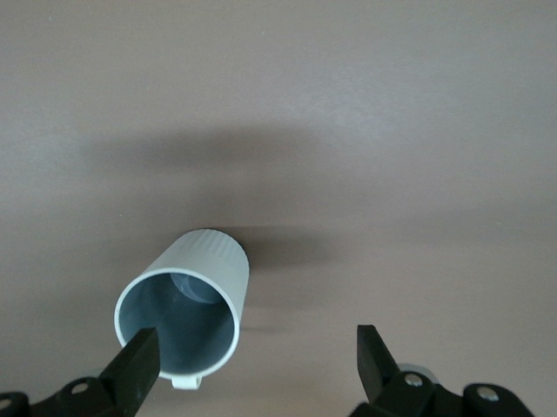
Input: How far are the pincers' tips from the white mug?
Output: 174 millimetres.
